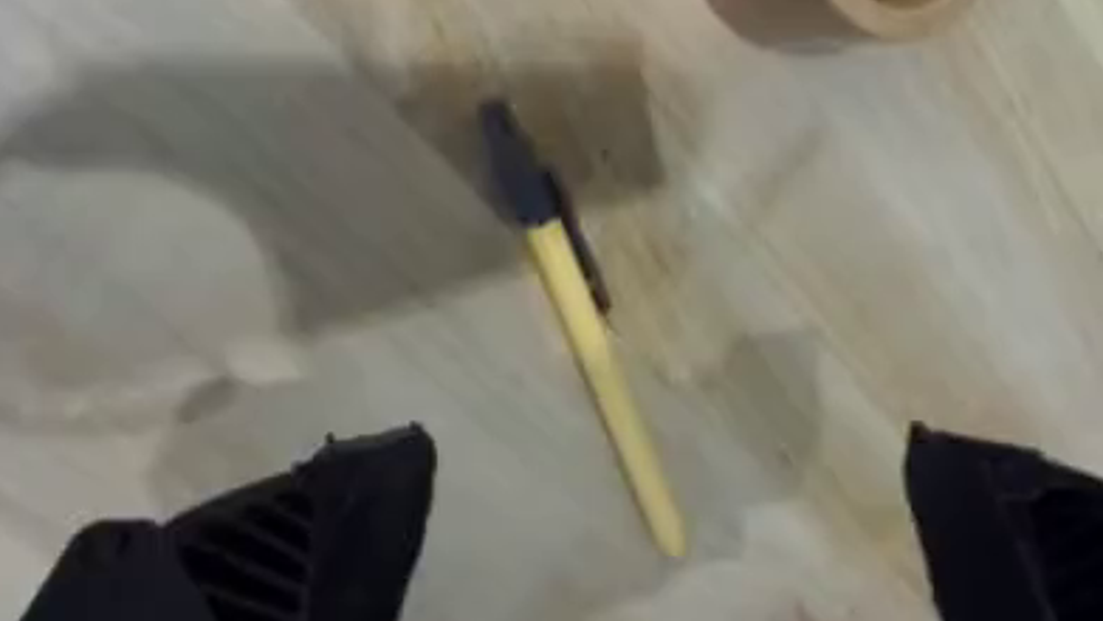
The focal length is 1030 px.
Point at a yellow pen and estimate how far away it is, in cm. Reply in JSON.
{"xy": [523, 179], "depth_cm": 26.9}
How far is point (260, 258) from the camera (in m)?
0.253
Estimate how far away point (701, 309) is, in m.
0.309
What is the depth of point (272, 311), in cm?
25.8
